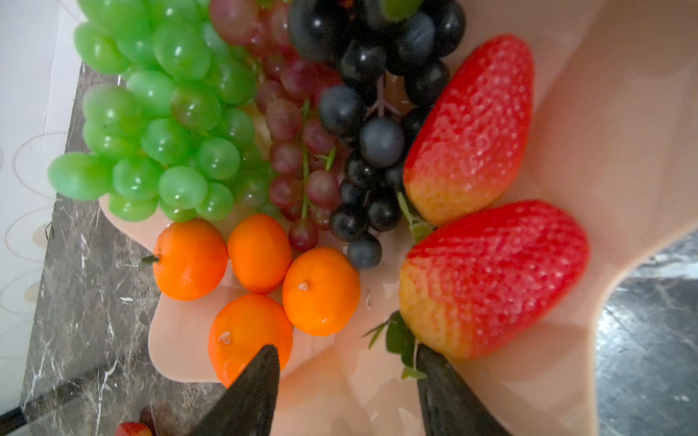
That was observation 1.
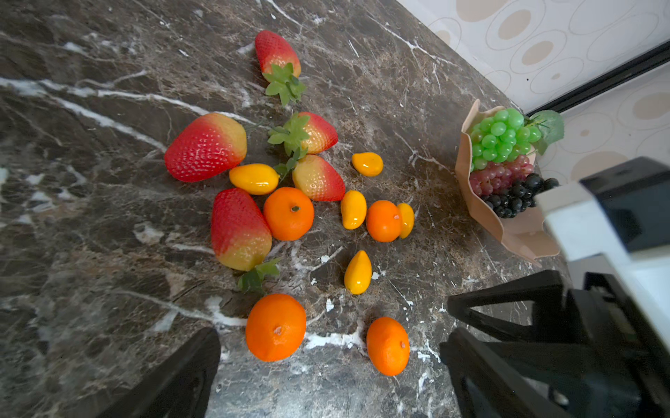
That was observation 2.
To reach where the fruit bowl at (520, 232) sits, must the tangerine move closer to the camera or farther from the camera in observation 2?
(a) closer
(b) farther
(b)
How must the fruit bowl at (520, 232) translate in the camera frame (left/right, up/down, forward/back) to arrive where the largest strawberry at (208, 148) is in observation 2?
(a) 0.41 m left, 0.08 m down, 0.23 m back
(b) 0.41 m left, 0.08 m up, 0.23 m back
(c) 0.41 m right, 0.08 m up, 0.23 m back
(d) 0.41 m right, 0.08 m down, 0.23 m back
(b)
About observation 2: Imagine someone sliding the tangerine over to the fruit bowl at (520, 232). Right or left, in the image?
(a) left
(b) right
(b)
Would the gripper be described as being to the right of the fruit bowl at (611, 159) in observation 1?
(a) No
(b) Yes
(a)
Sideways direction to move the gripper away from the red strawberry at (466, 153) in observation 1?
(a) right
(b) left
(b)
